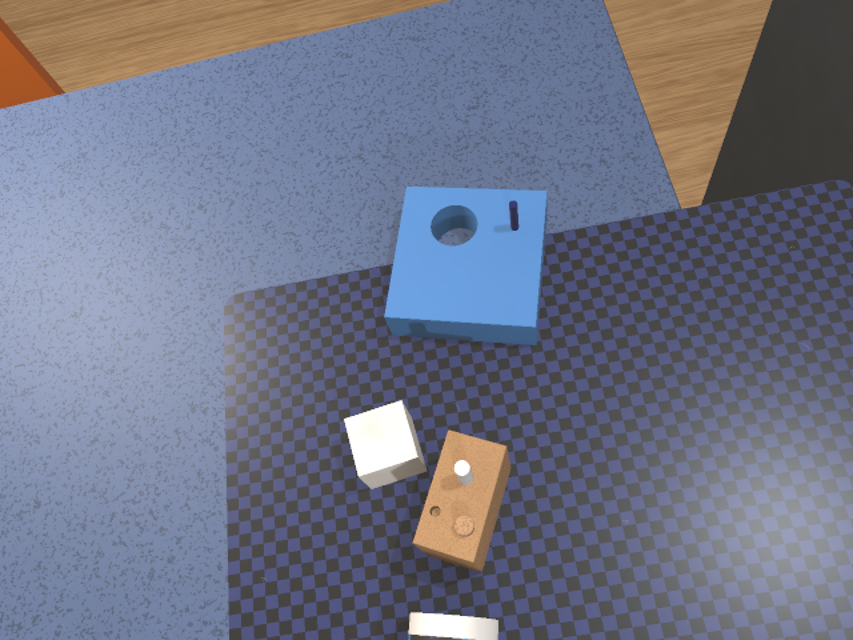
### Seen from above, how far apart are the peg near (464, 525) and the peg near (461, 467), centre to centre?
3.7 centimetres.

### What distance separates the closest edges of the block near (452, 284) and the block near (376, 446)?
7.9 centimetres.

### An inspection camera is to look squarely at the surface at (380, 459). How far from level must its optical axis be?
90°.

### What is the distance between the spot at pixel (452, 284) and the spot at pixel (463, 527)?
22.5 centimetres.

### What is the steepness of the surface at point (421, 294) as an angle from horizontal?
0°.

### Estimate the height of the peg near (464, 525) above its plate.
0.8 centimetres.

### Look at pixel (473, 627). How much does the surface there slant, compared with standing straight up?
58°.

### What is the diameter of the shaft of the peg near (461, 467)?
1.1 centimetres.

